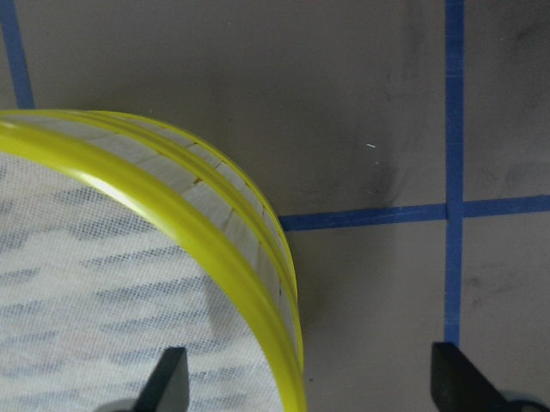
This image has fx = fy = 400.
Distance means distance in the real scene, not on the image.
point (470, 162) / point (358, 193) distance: 0.066 metres
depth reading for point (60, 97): 0.222 metres
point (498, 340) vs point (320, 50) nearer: Point (320, 50)
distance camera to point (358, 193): 0.233 metres
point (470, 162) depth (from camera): 0.228 metres
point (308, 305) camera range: 0.250 metres
